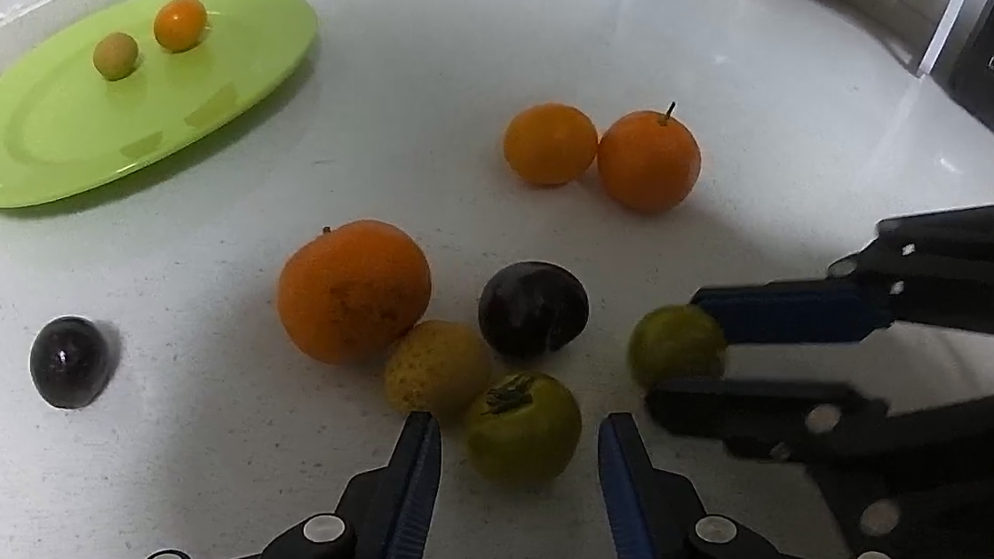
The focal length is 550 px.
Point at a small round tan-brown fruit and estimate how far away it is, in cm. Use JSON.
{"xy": [117, 56], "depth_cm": 21.5}
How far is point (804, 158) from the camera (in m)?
0.267
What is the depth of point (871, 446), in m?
0.084
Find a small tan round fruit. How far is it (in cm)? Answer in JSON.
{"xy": [438, 365], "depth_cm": 13.1}
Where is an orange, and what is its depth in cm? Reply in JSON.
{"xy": [354, 289], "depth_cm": 12.7}
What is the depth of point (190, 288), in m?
0.158
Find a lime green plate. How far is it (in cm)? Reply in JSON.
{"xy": [107, 124], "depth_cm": 20.1}
